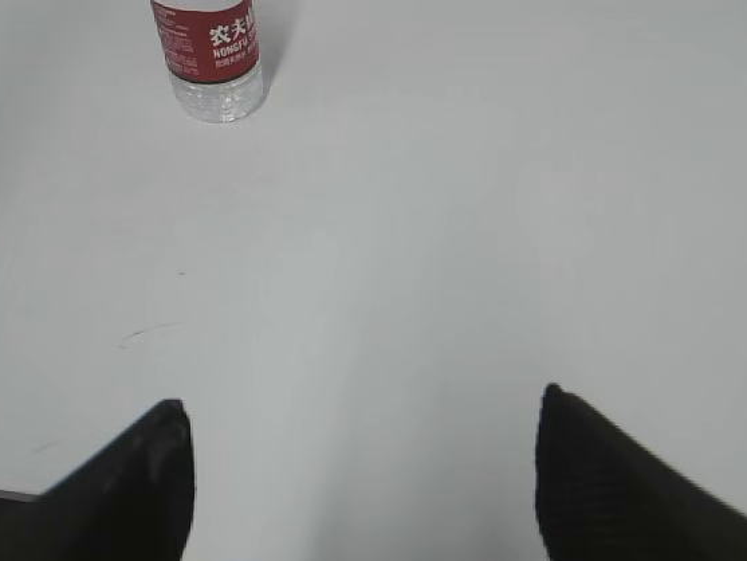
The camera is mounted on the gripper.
Question: gripper has to go right for the bottle at [209, 39]? Return a boolean.
Answer: False

Question: Please report the distance between the lens and the bottle at [209, 39]. Report lengths in millimeters. A rough figure will do.
Answer: 416 mm.

Question: How far should the fingers shift up or down, in the wrist frame, to be in line with the bottle at [209, 39] (millimeters)? A rough figure will do.
Answer: 49 mm up.

